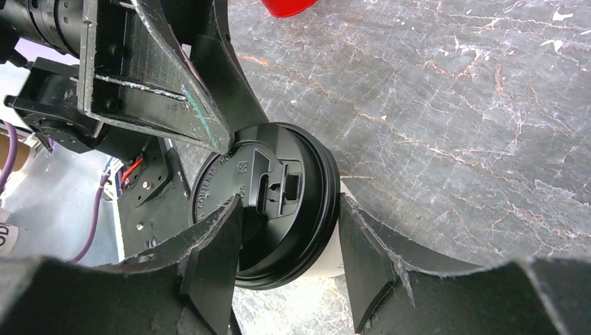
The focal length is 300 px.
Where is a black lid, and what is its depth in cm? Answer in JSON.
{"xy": [277, 169], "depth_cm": 14.5}
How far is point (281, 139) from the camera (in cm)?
15.1
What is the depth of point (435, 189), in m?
0.221
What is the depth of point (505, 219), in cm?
19.2
